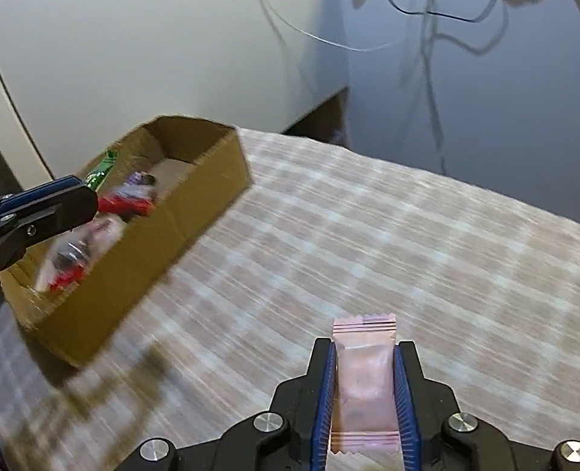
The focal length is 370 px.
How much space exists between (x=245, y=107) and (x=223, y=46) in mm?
120

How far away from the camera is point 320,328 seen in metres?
0.243

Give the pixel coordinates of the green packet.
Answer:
[101,167]

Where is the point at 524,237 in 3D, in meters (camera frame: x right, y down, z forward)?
(0.183, 0.000, 0.249)

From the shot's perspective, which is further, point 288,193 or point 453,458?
point 288,193

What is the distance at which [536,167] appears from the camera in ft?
1.946

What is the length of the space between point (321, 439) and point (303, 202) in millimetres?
273

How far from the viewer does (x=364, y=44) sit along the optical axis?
0.699 metres

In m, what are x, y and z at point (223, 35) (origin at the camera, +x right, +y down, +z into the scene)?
(-0.117, -0.311, 0.517)

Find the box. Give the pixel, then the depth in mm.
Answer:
(200, 214), 329 mm

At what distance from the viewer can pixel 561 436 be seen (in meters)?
0.145

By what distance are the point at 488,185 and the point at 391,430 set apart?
0.738m

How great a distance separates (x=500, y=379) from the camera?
0.183 metres

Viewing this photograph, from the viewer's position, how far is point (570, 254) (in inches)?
8.86

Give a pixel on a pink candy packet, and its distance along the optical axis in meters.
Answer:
[364, 383], 0.111 meters

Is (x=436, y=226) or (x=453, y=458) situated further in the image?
(x=436, y=226)

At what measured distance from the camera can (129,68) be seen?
42.9cm

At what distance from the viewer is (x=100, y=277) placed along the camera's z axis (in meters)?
0.257

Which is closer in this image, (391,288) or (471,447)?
(471,447)

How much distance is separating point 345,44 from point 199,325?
0.692 metres
